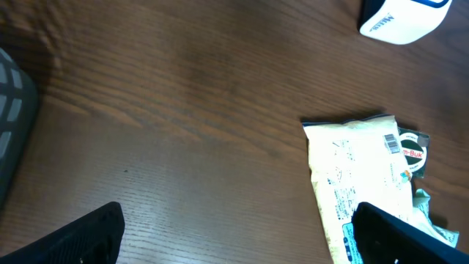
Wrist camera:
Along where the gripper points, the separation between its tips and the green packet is 22.4 cm.
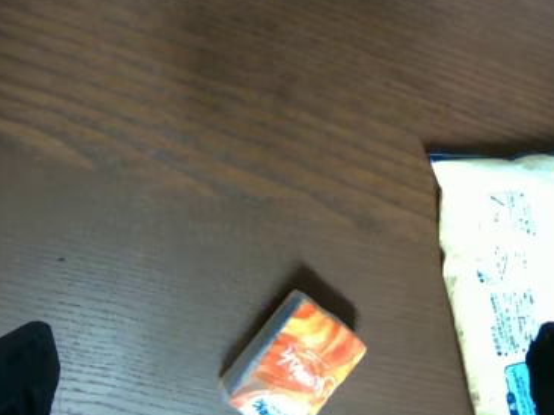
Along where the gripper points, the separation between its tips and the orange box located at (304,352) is 13.4 cm.
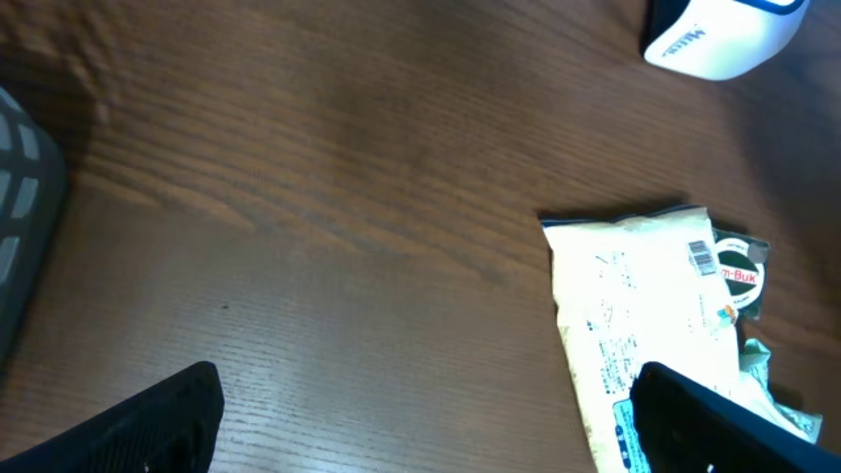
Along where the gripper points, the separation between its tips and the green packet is 22.4 cm.
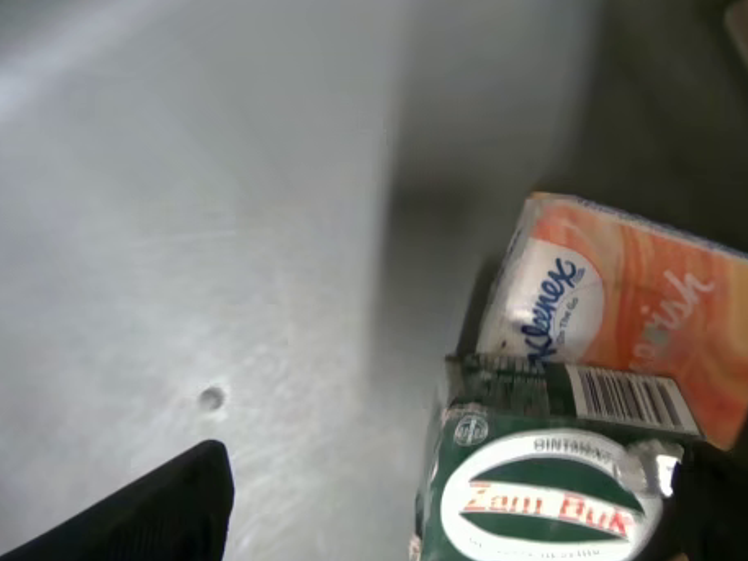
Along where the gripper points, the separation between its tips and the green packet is 2.5 cm.
